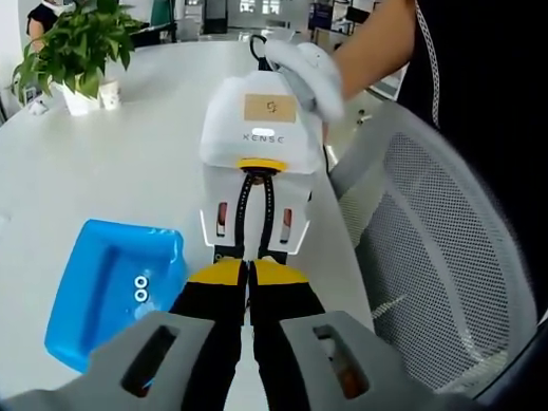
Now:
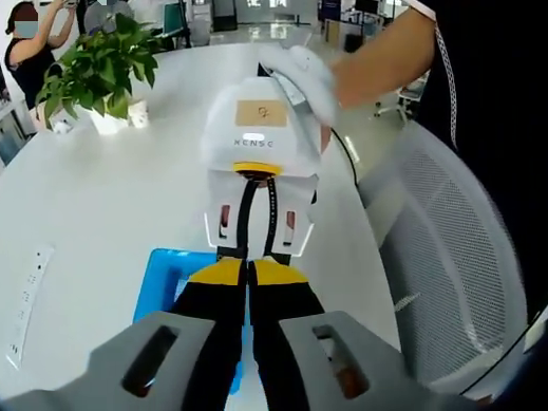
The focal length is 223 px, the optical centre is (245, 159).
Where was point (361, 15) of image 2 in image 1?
[352, 25]
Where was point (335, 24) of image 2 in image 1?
[324, 33]
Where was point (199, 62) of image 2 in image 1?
[181, 56]
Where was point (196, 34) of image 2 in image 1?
[185, 34]
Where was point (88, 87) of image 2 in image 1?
[62, 63]
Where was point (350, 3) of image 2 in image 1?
[341, 13]
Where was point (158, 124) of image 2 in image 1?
[129, 107]
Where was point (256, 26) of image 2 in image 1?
[246, 31]
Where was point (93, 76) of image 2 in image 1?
[70, 54]
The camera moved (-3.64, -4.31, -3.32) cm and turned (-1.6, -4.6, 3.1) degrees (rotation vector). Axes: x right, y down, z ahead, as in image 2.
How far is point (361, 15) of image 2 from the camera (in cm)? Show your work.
Same point in image 1: (352, 25)
Lens distortion: too large to triangulate
Depth ≈ 351.5 cm
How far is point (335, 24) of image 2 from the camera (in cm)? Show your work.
Same point in image 1: (324, 33)
Lens distortion: too large to triangulate
Depth ≈ 389.8 cm
